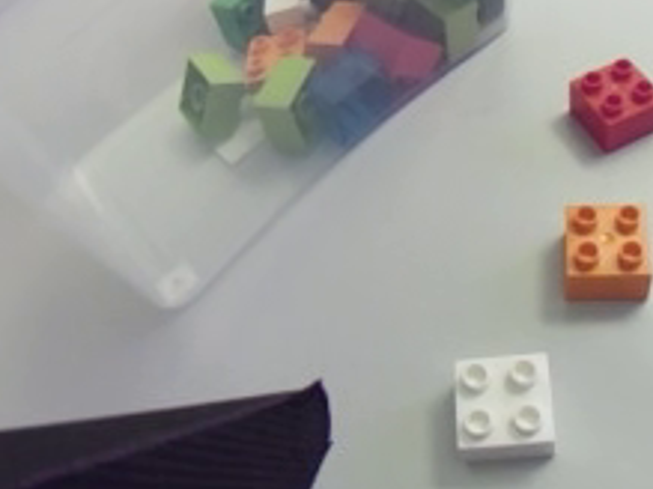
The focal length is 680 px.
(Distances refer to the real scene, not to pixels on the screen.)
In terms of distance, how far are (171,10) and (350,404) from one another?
150 mm

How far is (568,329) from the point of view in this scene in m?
0.236

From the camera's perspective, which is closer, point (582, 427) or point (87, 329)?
point (582, 427)

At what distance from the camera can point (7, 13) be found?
15.8 cm

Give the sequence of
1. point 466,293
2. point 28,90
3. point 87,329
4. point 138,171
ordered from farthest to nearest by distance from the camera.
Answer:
point 87,329, point 466,293, point 138,171, point 28,90

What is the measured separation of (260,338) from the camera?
274 millimetres

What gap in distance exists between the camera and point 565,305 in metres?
0.241

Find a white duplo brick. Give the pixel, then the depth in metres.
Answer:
[505,404], 0.210 metres

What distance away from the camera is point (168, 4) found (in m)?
0.195

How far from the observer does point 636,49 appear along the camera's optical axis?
298 mm

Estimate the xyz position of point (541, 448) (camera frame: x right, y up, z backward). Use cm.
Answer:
(6.7, -6.7, -20.5)

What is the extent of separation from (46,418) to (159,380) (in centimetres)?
6.4

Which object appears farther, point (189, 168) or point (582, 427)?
point (189, 168)

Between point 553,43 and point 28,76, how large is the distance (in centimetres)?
24.8

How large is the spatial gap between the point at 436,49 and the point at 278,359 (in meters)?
0.157

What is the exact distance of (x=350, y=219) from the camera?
29.2 centimetres

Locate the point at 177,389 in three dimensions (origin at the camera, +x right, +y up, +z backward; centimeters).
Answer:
(-6.4, -5.9, -27.4)

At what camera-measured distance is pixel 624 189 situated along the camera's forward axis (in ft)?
0.850
